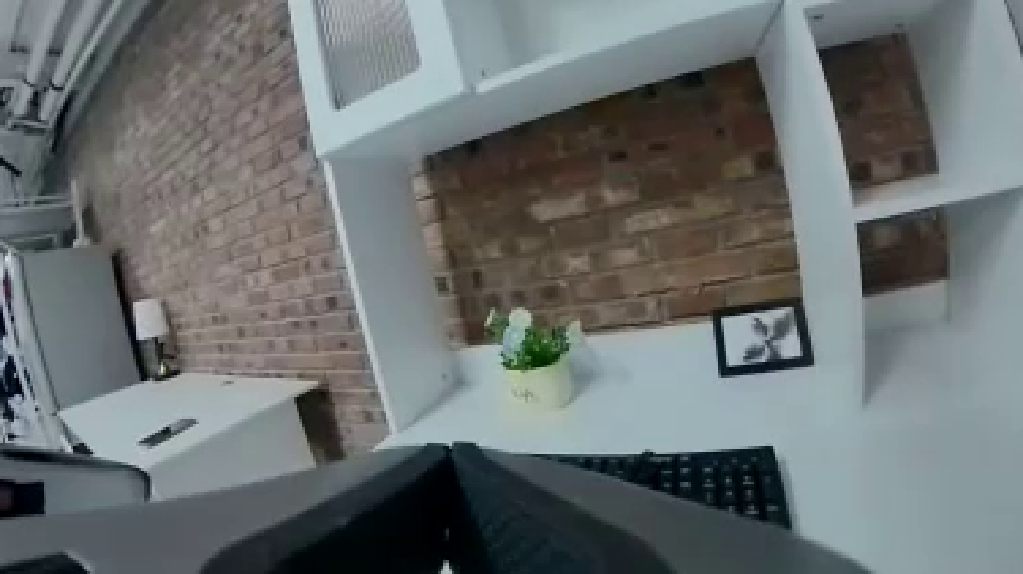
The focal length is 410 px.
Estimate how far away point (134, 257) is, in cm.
185.1
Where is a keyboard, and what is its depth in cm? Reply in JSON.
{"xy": [741, 482], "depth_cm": 32.1}
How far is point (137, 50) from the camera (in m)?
1.614
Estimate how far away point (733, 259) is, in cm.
66.8
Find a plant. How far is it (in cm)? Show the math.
Pixel: (529, 346)
Opposite edges: (493, 338), (583, 338)
Span in pixels = 583 − 493 = 90 px
Actual span ≈ 14.2 cm
Depth = focal length × actual span / span in pixels = 410 × 14.2 / 90 = 64.7 cm
